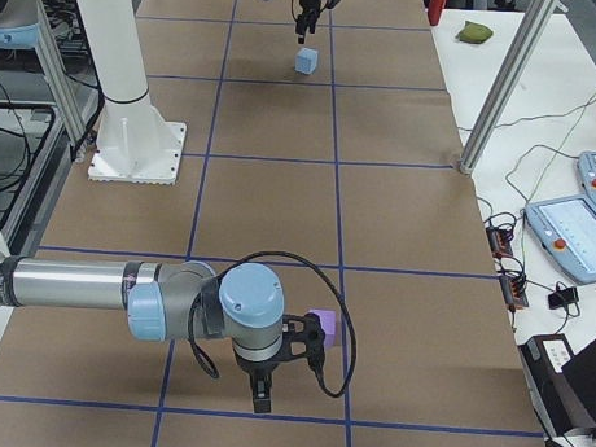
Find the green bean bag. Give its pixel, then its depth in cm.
(474, 33), 203.6 cm
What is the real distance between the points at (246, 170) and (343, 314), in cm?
55.5
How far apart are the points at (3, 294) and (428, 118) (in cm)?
140.0
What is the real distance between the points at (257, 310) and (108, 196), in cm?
95.8
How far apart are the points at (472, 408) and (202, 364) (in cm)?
58.9
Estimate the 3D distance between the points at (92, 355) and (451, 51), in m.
1.877
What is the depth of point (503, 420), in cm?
100.4
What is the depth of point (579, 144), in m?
1.668
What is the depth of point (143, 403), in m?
1.027
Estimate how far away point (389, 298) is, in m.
1.178
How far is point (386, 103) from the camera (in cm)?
163.4
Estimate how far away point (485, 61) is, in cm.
194.8
